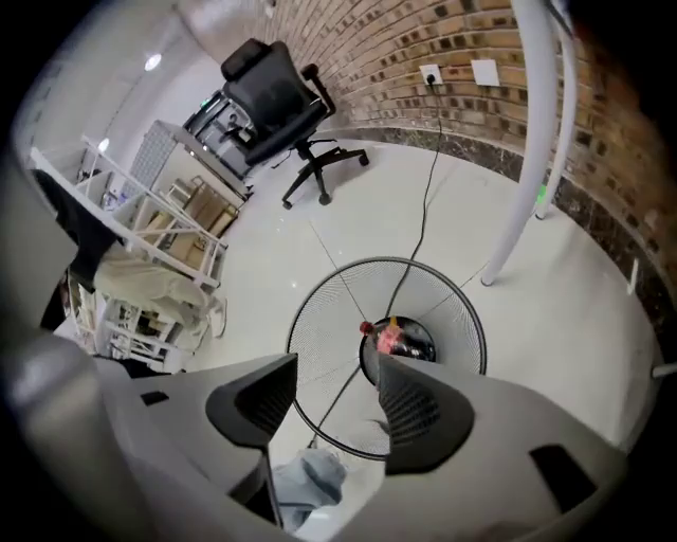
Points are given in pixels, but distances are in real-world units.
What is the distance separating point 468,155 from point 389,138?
2.026ft

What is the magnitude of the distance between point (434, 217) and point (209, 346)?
1397 millimetres

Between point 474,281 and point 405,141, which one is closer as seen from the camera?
point 474,281

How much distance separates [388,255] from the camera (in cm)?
53.3

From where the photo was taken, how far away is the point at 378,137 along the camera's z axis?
996mm

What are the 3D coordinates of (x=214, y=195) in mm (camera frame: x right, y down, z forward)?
(-1710, -1053, 1695)

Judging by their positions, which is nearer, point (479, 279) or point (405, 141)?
point (479, 279)

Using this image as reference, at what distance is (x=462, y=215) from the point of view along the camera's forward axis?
45.6 cm

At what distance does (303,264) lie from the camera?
0.730 m

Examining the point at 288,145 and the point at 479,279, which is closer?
the point at 479,279

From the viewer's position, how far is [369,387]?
0.358 meters

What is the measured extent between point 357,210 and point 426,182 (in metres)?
0.347

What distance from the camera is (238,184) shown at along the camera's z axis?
208.9 centimetres

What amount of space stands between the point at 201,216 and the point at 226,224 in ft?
1.498

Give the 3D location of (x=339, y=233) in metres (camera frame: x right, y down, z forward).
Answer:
(-0.007, -0.180, 0.711)

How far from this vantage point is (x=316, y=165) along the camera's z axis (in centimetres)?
91.8

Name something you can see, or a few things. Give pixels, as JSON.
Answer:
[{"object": "red cap", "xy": [366, 328]}]

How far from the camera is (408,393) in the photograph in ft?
0.236
